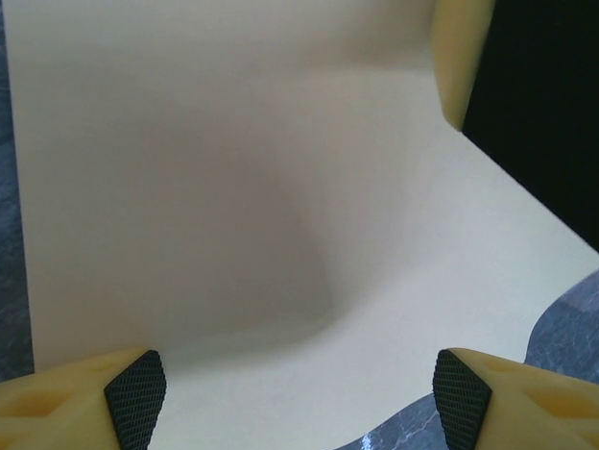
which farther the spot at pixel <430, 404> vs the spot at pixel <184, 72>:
the spot at pixel <430, 404>
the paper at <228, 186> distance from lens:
0.091 m
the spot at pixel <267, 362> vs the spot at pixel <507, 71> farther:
the spot at pixel <267, 362>
